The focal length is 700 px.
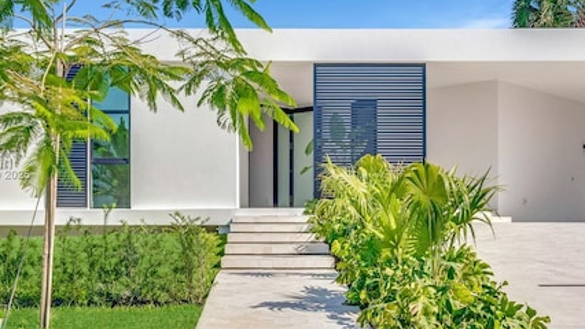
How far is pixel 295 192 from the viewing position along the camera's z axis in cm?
2027

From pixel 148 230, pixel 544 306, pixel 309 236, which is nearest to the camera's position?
pixel 544 306

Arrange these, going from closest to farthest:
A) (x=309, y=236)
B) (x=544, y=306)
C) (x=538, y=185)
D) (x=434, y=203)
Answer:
(x=434, y=203), (x=544, y=306), (x=309, y=236), (x=538, y=185)

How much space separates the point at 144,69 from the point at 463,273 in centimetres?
373

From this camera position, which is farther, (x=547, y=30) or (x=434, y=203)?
(x=547, y=30)

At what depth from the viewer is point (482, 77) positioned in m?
16.2

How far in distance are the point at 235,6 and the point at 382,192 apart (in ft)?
9.15

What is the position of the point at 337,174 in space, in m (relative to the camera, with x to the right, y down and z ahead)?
(0.64, 0.15, 10.01)

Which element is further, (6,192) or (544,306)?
(6,192)

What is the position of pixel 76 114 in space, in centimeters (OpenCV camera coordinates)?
(-188, -44, 613)

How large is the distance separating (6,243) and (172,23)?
145 inches

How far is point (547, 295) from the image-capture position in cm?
916

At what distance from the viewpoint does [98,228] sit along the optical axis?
45.8 feet

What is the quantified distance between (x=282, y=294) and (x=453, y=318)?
3.27 metres

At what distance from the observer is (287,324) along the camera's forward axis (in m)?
7.36

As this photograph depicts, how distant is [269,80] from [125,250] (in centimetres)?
323

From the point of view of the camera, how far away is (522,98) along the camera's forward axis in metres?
17.7

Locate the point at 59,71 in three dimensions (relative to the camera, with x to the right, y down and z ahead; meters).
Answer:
(-2.25, -0.90, 6.83)

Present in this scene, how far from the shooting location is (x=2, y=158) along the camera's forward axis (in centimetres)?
622

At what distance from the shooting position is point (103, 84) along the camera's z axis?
7178 mm

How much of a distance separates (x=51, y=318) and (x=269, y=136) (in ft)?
43.2

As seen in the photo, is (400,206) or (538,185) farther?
(538,185)

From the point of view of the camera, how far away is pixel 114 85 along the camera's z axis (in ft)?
22.9
